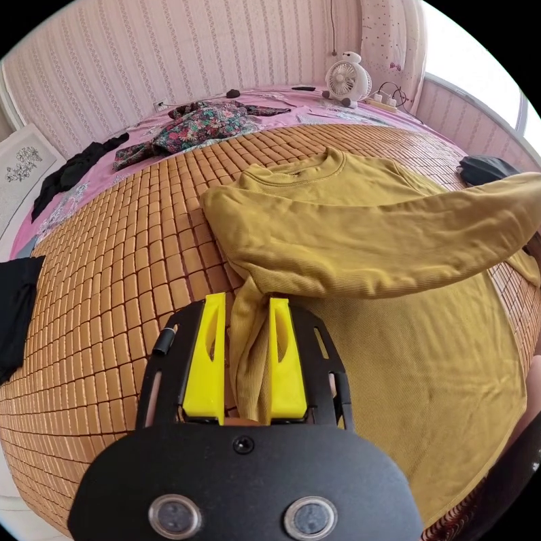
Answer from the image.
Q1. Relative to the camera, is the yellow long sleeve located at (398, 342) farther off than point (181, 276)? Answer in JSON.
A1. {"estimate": false}

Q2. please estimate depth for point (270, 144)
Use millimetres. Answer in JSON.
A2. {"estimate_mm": 360}

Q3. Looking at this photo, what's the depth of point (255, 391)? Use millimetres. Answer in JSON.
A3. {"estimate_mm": 124}

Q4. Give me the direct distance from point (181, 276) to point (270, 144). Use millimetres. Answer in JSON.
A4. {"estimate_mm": 335}

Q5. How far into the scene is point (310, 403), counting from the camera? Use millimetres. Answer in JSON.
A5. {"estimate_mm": 59}

